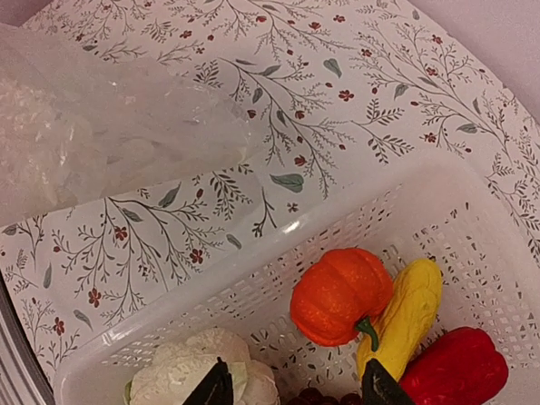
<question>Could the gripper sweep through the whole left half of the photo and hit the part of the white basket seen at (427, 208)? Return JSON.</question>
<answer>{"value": "no"}</answer>
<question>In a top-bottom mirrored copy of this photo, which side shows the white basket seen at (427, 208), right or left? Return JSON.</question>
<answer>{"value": "right"}</answer>
